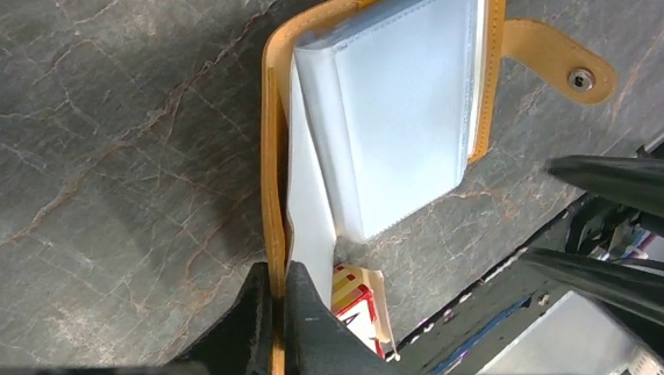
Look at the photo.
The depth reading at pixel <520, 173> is 30.3 cm.
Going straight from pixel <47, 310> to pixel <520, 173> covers 25.5 cm.
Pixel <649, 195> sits 15.2 cm from the camera.
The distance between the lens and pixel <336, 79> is 15.0 cm.
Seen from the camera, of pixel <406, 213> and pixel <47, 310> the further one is pixel <406, 213>.
